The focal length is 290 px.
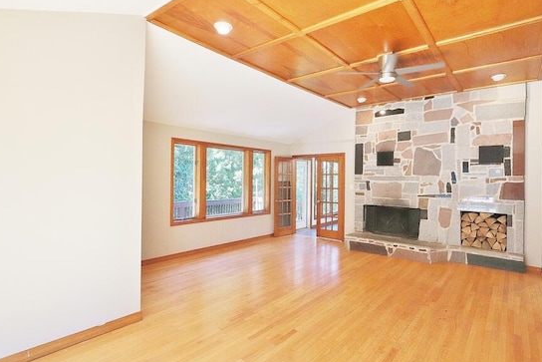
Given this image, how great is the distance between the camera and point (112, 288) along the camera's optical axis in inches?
108

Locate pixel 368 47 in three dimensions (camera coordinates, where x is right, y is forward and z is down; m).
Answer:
(1.12, 3.18, -1.53)

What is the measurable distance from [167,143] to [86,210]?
106 inches

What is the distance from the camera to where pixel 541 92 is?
13.3 ft

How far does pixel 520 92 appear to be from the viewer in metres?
4.22

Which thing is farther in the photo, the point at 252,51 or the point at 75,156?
the point at 252,51

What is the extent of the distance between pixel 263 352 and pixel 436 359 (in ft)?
4.45

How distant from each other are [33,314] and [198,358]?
1296 mm

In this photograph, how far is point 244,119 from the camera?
542 centimetres

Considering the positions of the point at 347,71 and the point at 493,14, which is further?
the point at 347,71

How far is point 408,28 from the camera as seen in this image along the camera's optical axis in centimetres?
274

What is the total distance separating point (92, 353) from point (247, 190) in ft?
14.5

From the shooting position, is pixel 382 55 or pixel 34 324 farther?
pixel 382 55

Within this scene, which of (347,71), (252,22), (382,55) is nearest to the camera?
(252,22)

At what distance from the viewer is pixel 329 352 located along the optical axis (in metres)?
2.33

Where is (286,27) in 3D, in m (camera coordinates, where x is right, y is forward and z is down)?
(0.16, 2.84, -1.55)

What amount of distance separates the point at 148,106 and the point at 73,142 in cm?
205

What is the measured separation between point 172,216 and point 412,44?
444 cm

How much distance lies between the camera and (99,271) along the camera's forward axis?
265 centimetres

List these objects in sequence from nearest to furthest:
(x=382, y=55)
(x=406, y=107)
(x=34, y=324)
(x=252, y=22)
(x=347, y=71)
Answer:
(x=34, y=324), (x=252, y=22), (x=382, y=55), (x=347, y=71), (x=406, y=107)

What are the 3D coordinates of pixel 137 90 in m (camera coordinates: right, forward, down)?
(-1.27, 2.83, -0.88)

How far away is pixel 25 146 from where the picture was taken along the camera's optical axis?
7.45ft

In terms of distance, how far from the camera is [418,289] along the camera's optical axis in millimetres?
3567
